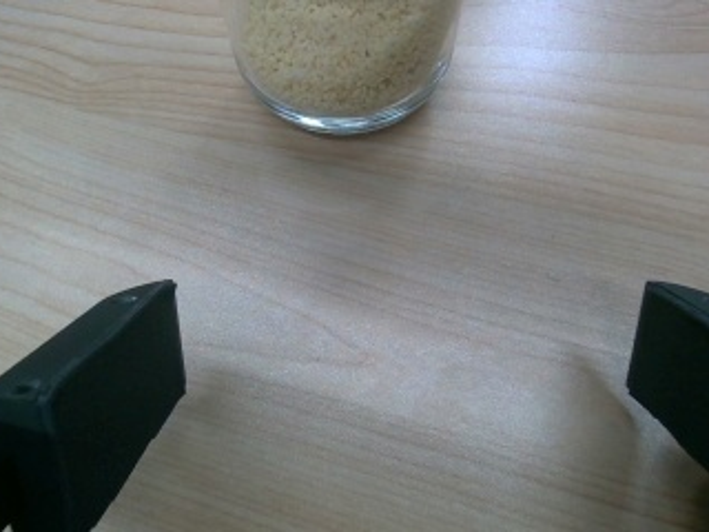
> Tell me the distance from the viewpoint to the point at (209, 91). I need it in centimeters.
approximately 14.5 cm
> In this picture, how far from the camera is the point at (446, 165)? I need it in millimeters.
approximately 130 mm
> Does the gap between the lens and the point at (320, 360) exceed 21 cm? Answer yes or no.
no
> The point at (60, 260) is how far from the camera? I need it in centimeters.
approximately 11.9 cm
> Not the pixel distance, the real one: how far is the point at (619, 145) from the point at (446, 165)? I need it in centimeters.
approximately 4.9 cm
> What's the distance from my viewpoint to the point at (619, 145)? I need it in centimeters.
approximately 13.2 cm
